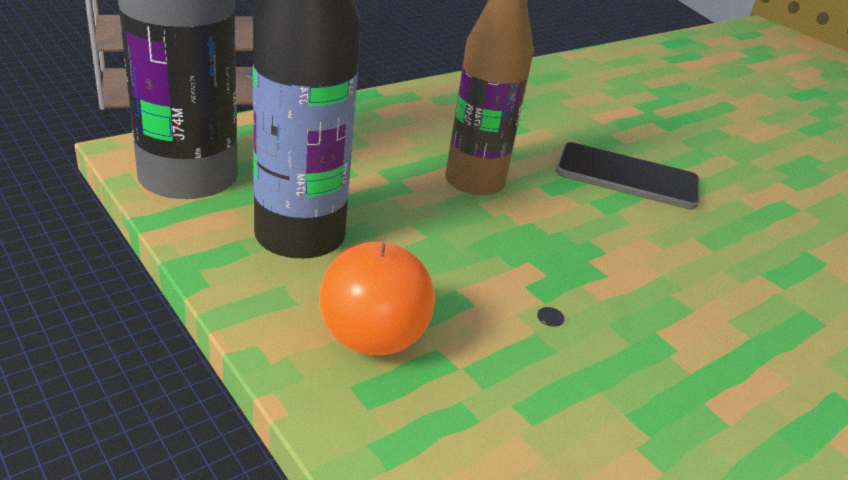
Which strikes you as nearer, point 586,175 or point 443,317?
point 443,317

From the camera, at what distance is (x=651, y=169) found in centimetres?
80.0

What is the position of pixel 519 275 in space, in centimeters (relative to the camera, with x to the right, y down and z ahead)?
(7.9, 2.9, 63.5)

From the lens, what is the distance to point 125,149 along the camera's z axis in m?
0.721

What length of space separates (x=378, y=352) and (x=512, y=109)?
0.281m

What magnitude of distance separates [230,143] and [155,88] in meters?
0.083

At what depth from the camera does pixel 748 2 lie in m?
3.483

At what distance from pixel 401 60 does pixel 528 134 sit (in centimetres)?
208.3

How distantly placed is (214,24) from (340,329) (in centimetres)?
26.5

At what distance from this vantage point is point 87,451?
129.8 centimetres

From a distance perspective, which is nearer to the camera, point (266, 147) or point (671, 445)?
point (671, 445)

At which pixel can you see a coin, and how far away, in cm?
(550, 316), 59.3 cm

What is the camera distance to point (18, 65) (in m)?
2.434

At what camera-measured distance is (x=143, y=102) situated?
0.618 m

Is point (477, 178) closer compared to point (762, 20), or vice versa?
point (477, 178)

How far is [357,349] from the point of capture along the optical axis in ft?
1.684

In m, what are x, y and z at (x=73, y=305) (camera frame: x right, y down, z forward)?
(-0.723, 0.135, 1.581)

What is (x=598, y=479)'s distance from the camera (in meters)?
0.474
